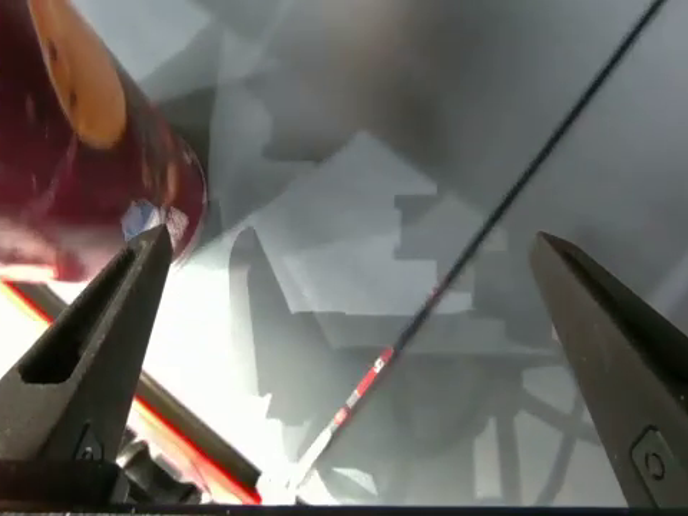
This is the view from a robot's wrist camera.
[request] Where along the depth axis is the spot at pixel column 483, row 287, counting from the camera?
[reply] 177 mm
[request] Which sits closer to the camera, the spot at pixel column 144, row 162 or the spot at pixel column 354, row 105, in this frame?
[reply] the spot at pixel column 144, row 162
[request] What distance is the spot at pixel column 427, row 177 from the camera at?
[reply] 185 mm
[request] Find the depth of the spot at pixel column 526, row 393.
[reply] 170 mm
